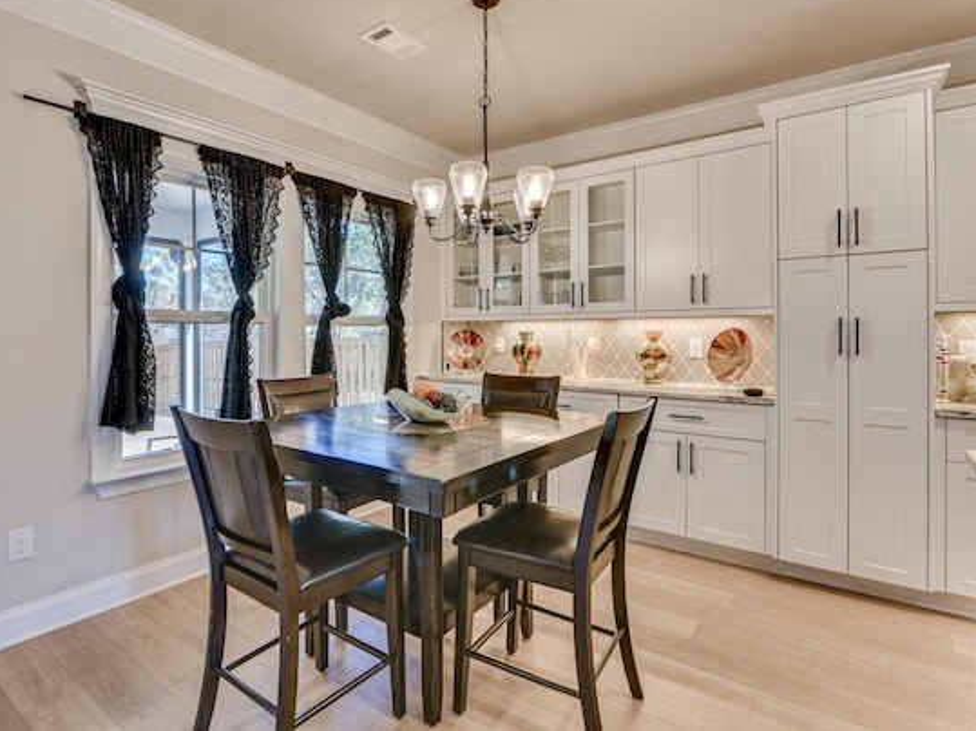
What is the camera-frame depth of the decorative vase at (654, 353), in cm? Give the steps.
Edge pixels: (653, 330), (653, 383)
Real size across the line of sight ≈ 35.8 cm
Apparent size = 383 - 330 = 53 px
Focal length ≈ 550 px
Depth = focal length · real size / apparent size = 550 · 35.8 / 53 = 371.5 cm
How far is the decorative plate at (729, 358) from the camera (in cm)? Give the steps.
Edge pixels: (729, 327), (729, 383)
Real size across the line of sight ≈ 35.3 cm
Apparent size = 383 - 327 = 56 px
Depth = focal length · real size / apparent size = 550 · 35.3 / 56 = 346.7 cm
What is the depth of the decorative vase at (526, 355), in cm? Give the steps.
Edge pixels: (526, 330), (526, 374)
Real size across the line of sight ≈ 34.2 cm
Apparent size = 374 - 330 = 44 px
Depth = focal length · real size / apparent size = 550 · 34.2 / 44 = 427.5 cm
